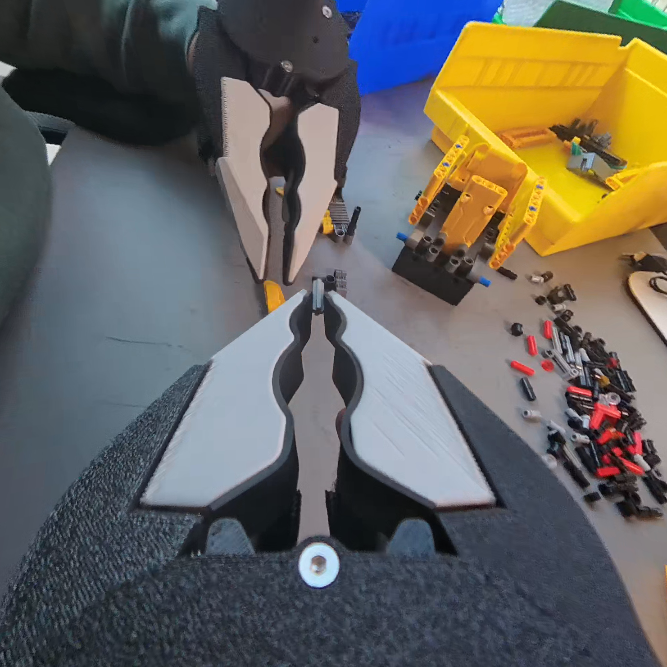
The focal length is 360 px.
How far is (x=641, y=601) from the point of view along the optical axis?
0.193 m

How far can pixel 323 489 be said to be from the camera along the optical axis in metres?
0.185

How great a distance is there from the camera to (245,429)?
77 mm

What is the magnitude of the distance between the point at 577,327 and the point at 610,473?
0.112 meters

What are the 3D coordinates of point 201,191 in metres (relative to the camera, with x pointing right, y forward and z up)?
(-0.104, 0.280, 0.112)

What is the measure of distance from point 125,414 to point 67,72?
30.9cm

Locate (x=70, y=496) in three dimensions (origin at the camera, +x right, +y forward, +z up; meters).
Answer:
(-0.047, 0.063, -0.029)

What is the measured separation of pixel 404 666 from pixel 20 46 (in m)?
0.438

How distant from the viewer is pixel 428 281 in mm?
272

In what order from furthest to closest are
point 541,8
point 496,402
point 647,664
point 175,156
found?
point 541,8 > point 175,156 > point 496,402 > point 647,664

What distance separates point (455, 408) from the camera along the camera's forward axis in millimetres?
84

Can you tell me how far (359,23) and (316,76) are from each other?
0.691 feet

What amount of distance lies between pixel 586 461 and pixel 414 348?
0.122m

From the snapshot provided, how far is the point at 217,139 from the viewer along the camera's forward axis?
7.05 inches

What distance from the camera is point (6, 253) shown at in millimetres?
190

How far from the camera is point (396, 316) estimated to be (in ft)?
0.847

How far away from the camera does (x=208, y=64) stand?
17.7 centimetres

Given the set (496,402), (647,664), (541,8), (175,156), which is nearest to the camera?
(647,664)

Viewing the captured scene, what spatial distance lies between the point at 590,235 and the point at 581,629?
0.367 meters

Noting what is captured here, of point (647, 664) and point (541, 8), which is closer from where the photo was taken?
point (647, 664)

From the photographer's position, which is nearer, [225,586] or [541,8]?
[225,586]

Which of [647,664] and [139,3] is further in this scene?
[139,3]

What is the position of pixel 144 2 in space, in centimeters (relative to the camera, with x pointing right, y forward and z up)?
(-13.3, 24.9, 23.3)
